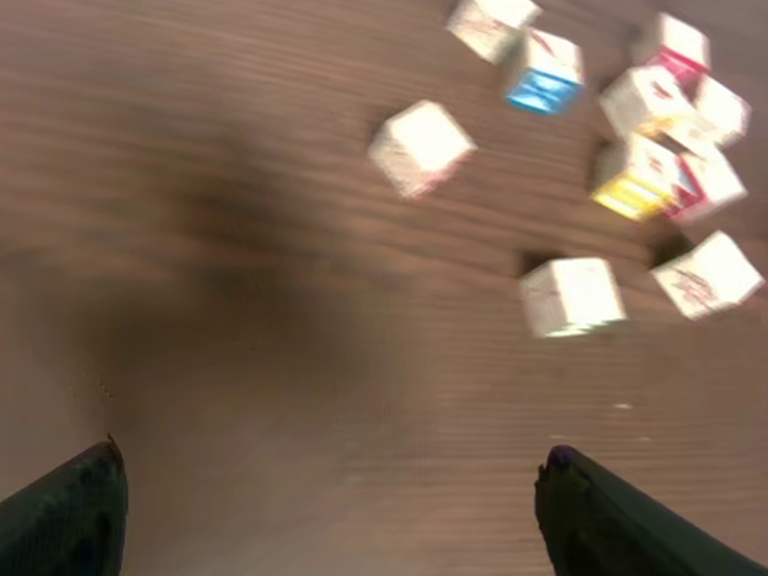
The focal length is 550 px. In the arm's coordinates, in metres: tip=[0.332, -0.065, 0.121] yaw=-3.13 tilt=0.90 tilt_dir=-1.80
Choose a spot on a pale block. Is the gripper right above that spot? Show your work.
Pale block: pixel (421, 145)
Where the gripper would land: (235, 495)
Offset right in the image ≈ 0.071 m
Offset up in the image ≈ 0.152 m
Image right, in the arm's axes = (cos(yaw), sin(yaw)) = (cos(-3.13), sin(-3.13)) = (-1.000, -0.012)
Image up, in the arm's axes = (-sin(yaw), cos(yaw)) = (0.012, -1.000)
Move = offset right × image right + offset up × image up = 0.071 × (-1.000, -0.012) + 0.152 × (0.012, -1.000) = (-0.069, -0.153) m
Target = tip + move = (0.332, -0.065) + (-0.069, -0.153) = (0.263, -0.218) m
Length of the move = √((-0.069)² + (-0.153)²) = 0.168 m
Lined up (within 0.02 m)? 0.168 ≥ 0.02, so no
